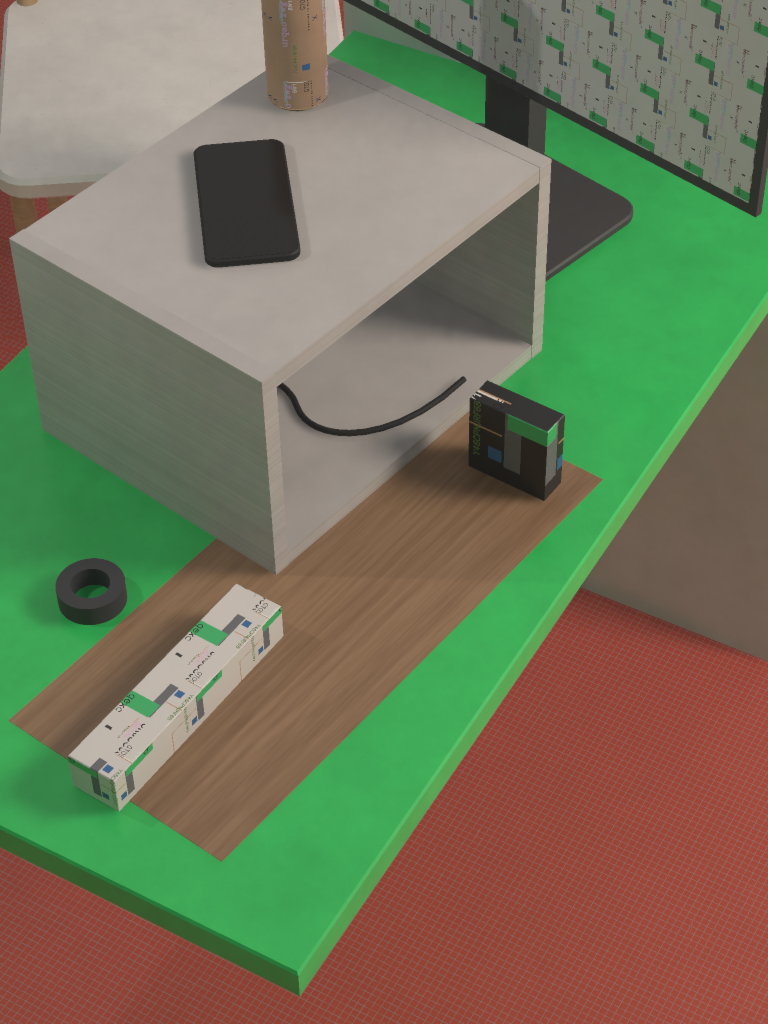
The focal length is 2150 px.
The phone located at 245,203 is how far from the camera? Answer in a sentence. The camera is separated from the phone located at 245,203 by 1.74 m.
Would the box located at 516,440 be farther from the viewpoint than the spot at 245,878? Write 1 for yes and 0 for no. 1
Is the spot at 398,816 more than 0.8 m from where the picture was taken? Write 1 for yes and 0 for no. 1
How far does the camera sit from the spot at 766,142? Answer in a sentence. From the lens, the spot at 766,142 is about 1.78 m away.
